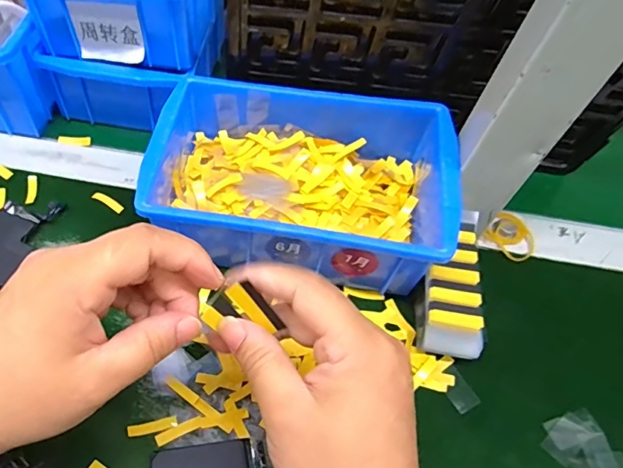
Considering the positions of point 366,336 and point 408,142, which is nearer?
point 366,336

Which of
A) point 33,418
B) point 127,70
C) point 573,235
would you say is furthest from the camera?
point 573,235

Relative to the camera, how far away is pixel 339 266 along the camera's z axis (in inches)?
12.16

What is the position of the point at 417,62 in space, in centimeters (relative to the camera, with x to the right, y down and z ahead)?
(6.7, -11.4, 35.6)

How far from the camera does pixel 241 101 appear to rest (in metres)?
0.361

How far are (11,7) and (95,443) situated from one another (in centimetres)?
35.5

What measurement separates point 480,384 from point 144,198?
0.242 m

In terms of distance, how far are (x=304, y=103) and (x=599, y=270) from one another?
25.0 centimetres

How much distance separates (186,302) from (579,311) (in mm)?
288

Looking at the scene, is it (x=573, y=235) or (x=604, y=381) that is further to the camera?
(x=573, y=235)

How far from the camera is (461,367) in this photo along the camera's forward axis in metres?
0.310

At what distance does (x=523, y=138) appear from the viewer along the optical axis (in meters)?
0.303

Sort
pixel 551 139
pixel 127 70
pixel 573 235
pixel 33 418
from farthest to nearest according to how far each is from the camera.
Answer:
1. pixel 573 235
2. pixel 127 70
3. pixel 551 139
4. pixel 33 418

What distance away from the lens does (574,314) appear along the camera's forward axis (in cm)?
35.5

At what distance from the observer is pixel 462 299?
310mm

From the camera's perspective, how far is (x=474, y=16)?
322 millimetres

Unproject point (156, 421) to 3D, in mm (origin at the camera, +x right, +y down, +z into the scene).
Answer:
(-93, 112, 251)

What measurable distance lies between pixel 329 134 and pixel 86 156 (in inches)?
7.95

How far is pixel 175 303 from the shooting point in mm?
197

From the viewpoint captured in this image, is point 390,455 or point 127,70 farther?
point 127,70

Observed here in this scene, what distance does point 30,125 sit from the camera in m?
0.378

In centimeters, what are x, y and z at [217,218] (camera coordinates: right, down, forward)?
(-5.9, -0.8, 27.8)

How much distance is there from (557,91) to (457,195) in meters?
0.070
